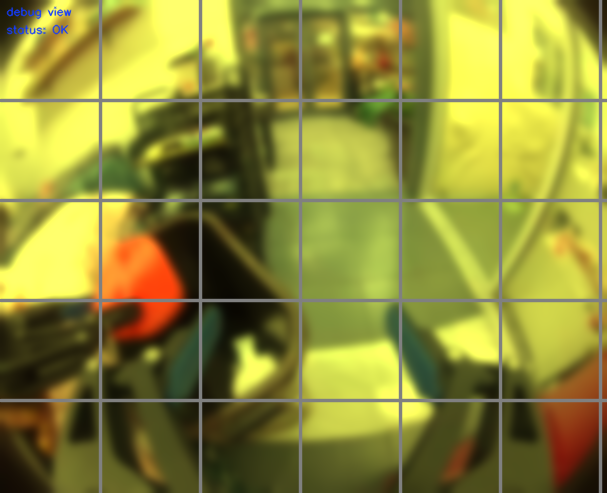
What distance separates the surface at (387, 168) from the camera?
Somewhere near 212.7 centimeters.
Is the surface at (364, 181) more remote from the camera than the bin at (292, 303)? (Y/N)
Y.
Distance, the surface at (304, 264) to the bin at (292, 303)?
Around 91.6 centimeters, point to point.
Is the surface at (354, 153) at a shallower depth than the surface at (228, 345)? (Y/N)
N.
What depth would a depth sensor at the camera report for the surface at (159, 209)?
Estimated at 71.9 centimeters.
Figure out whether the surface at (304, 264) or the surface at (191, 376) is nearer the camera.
The surface at (191, 376) is nearer.
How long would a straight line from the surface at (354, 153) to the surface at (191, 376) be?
approx 267.6 centimeters
